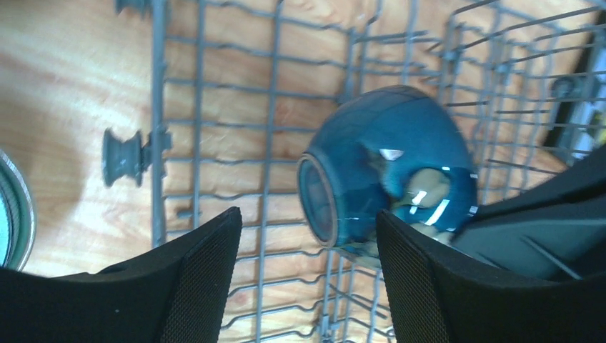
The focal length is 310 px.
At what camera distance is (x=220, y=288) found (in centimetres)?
11.4

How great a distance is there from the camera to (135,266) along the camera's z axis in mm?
75

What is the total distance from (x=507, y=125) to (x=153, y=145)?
0.41 meters

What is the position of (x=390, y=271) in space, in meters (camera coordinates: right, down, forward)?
(0.032, 0.038, 0.119)

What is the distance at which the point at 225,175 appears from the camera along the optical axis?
0.830 ft

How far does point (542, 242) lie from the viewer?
0.16 meters

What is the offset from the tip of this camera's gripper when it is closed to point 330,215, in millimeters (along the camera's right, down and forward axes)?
(13, 4, 19)

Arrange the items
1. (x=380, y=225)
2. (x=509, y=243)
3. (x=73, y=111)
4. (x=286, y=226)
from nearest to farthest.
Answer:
(x=380, y=225), (x=509, y=243), (x=73, y=111), (x=286, y=226)

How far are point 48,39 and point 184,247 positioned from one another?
0.19 metres

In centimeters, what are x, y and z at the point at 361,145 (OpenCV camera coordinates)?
(2.7, -1.5, 15.8)

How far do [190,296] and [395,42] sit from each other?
0.946 feet

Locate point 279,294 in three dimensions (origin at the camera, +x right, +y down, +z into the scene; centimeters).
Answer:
(-2.8, 11.7, 29.9)

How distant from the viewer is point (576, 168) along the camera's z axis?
0.572ft

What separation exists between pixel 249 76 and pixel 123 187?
0.413 feet

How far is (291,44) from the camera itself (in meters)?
0.25

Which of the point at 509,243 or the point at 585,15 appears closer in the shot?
the point at 509,243

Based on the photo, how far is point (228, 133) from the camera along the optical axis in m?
0.25

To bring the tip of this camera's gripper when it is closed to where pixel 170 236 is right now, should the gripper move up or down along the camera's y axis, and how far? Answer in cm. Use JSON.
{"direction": "down", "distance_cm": 3.1}

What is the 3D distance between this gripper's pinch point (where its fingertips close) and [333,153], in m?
0.04

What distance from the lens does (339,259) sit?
0.32 m

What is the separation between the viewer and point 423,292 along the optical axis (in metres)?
0.09

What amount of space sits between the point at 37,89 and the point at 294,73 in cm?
17.6

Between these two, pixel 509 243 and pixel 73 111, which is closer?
pixel 509 243

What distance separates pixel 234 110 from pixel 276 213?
0.10 metres

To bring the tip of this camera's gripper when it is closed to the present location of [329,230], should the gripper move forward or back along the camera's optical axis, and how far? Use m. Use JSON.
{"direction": "forward", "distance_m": 0.022}

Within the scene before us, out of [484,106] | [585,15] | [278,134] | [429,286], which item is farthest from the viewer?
[585,15]

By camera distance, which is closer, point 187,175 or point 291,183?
point 187,175
